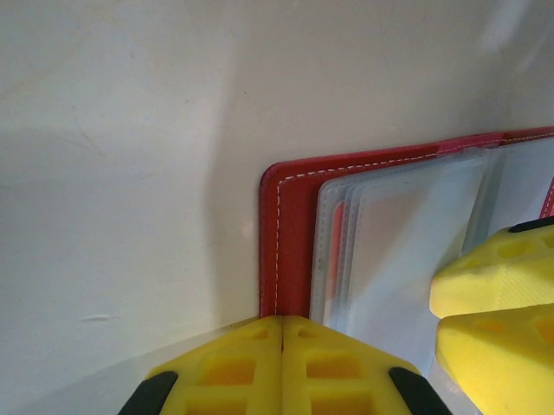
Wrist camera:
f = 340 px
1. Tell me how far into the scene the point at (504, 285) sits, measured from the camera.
roughly 10.6 cm
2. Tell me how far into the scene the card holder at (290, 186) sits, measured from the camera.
roughly 7.8 cm
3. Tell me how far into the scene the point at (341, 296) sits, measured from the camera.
roughly 9.3 cm
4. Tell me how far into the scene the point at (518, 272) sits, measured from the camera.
roughly 10.3 cm
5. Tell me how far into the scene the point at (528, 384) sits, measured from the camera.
roughly 7.4 cm
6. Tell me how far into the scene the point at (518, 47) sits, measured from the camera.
roughly 11.5 cm
